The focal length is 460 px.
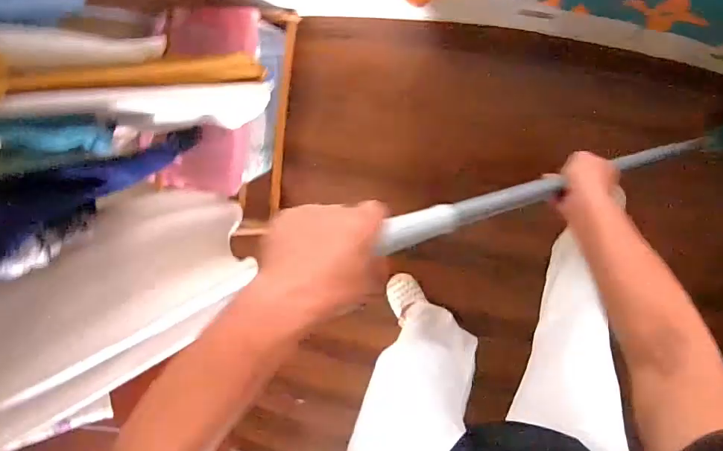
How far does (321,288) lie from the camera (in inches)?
12.43

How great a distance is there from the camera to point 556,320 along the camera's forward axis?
29.08 inches

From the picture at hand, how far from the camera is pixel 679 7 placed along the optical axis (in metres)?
0.572

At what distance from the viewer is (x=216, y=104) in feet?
2.953

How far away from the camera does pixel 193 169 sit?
1140 millimetres

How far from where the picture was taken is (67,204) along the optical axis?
1.843ft

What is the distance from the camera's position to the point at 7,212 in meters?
0.446

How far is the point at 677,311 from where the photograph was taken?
29.1 centimetres

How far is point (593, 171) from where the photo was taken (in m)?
0.459
